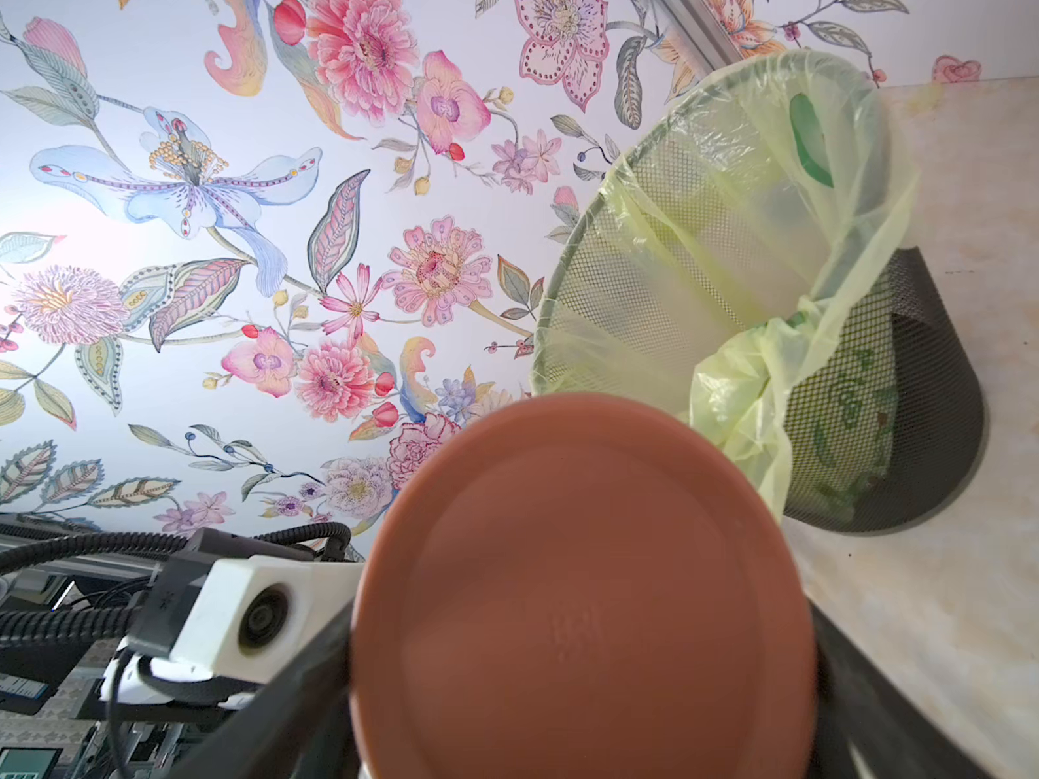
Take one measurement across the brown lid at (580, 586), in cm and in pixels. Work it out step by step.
Physical span ≈ 7.8 cm
Edges: (360, 586), (799, 586)
Span in pixels = 799 - 360 = 439 px
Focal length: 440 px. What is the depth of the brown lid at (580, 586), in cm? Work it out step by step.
Depth = focal length × physical span / span in pixels = 440 × 7.8 / 439 = 7.8 cm
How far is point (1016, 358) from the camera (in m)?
0.32
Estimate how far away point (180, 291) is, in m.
0.54
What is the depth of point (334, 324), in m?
0.62
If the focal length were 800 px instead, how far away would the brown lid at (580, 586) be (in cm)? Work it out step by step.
Depth = focal length × physical span / span in pixels = 800 × 7.8 / 439 = 14.2 cm
